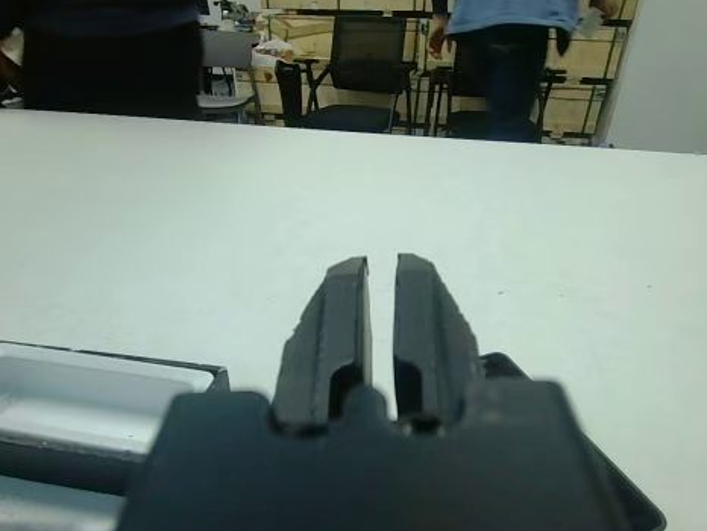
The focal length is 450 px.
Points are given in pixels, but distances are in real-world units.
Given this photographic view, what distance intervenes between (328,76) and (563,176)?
2.653m

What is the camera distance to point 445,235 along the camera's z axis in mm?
356

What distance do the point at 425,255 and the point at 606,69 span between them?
3.205 m

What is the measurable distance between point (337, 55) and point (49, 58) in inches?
86.79

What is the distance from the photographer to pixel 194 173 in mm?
487

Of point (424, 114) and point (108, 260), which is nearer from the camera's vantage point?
point (108, 260)

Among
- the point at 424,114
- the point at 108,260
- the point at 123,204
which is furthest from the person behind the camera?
the point at 424,114

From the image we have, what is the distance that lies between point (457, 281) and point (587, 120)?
3276 millimetres

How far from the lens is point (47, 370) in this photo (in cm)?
19.3

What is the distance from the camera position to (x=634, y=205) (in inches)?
16.52

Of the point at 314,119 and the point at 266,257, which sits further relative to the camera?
the point at 314,119

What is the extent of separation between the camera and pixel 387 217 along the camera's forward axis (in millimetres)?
389

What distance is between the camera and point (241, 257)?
32.2 centimetres

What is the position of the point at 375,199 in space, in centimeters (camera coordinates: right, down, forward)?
(2.1, -6.2, 42.4)

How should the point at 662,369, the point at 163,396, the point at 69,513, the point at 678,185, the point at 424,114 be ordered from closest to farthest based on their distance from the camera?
the point at 69,513
the point at 163,396
the point at 662,369
the point at 678,185
the point at 424,114

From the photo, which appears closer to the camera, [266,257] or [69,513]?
[69,513]

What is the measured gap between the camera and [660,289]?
0.285m

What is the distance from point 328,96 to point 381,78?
41.7 centimetres

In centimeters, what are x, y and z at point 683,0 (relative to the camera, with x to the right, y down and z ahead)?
(165.6, -133.2, 219.4)

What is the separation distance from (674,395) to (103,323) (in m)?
0.293

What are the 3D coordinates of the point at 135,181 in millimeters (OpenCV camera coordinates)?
(-215, -83, 464)

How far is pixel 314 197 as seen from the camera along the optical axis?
1.401 ft

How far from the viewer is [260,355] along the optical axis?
0.227 meters
